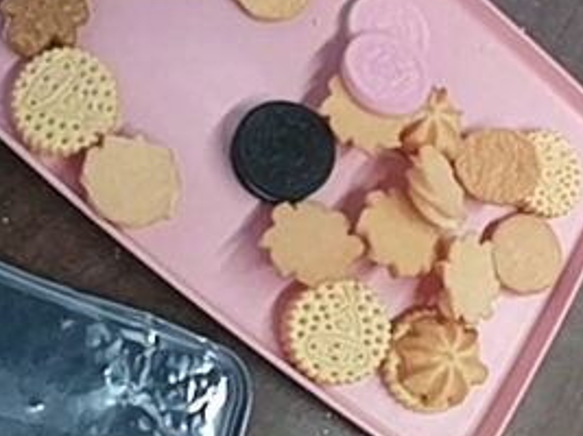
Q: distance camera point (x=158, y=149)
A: 30.3cm
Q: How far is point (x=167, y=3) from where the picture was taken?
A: 33.0cm
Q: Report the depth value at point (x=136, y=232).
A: 30.5cm
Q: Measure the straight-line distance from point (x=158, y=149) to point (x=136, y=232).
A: 3.6cm
